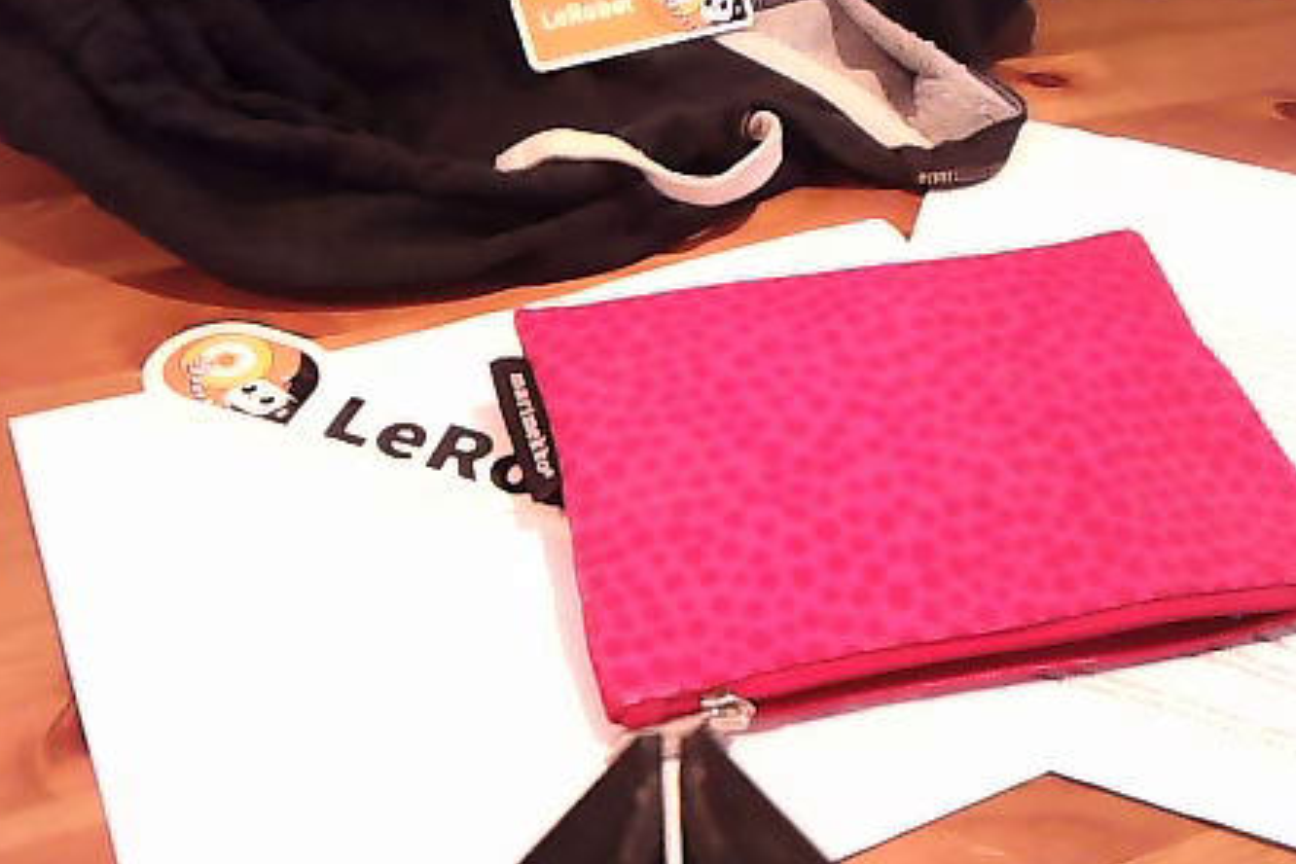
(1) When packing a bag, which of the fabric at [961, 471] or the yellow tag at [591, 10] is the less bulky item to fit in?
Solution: the yellow tag
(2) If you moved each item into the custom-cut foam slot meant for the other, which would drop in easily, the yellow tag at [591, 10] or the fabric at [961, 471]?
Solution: the yellow tag
